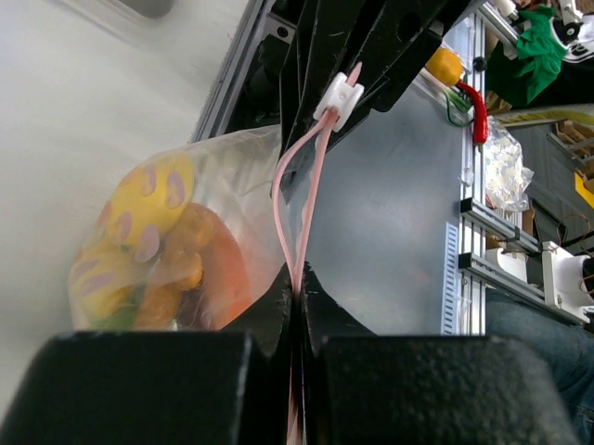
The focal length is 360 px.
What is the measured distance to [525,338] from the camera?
2.494ft

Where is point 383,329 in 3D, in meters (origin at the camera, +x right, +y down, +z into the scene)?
(0.128, 0.160, 0.555)

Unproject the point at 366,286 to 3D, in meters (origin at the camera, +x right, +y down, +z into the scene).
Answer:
(0.101, 0.093, 0.557)

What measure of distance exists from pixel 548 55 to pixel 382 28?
1.317m

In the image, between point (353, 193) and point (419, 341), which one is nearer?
point (419, 341)

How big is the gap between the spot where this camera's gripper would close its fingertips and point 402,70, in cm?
10.2

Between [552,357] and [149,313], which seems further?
[552,357]

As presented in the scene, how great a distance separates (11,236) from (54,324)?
9.2 cm

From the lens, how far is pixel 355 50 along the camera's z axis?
0.441 feet

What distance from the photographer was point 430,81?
789mm

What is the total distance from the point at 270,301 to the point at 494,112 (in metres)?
1.503

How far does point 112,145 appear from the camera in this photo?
0.410m

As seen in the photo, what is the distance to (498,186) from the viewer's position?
95.8 centimetres

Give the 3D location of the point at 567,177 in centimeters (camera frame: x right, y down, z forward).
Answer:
(251.4, -45.0, 337.5)

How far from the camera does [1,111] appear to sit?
36.0cm

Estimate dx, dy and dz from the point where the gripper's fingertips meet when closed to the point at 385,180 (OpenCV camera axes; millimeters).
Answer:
(153, -97, 492)

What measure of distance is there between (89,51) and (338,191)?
1.234 ft

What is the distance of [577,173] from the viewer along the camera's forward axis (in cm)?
354.4

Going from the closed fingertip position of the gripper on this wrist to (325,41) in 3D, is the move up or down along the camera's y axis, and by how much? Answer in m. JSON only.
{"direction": "up", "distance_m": 0.085}

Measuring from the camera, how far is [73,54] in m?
0.412

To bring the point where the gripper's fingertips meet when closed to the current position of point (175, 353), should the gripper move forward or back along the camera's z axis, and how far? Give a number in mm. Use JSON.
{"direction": "back", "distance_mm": 116}

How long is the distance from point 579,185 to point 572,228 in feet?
2.083

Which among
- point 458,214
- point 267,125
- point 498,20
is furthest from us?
point 498,20

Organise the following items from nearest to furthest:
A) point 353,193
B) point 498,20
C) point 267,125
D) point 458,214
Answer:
point 267,125 → point 353,193 → point 458,214 → point 498,20

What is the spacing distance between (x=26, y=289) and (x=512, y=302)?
85.4cm

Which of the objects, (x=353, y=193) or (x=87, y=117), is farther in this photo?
(x=353, y=193)

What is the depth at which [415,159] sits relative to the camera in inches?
27.69
